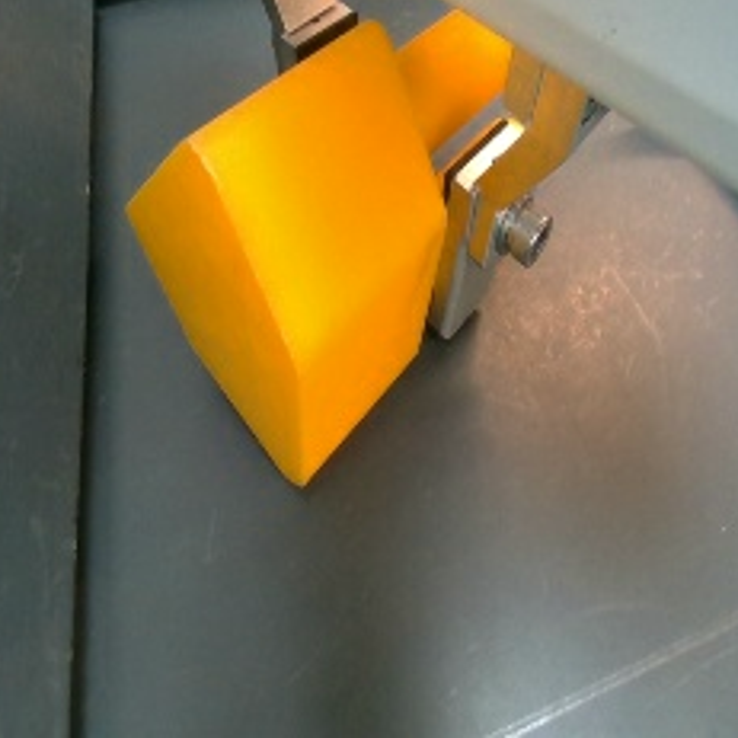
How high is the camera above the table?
It's 0.118 meters up.
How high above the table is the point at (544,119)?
Its height is 0.049 meters.
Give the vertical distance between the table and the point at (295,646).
It's 0.000 meters up.
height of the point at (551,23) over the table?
Its height is 0.083 meters.
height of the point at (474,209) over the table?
Its height is 0.032 meters.
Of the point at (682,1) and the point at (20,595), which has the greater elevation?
The point at (682,1) is higher.
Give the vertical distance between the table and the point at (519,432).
Its height is 0.000 meters.
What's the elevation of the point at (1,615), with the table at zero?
Its height is 0.017 meters.
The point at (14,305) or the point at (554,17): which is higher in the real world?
It's the point at (554,17).
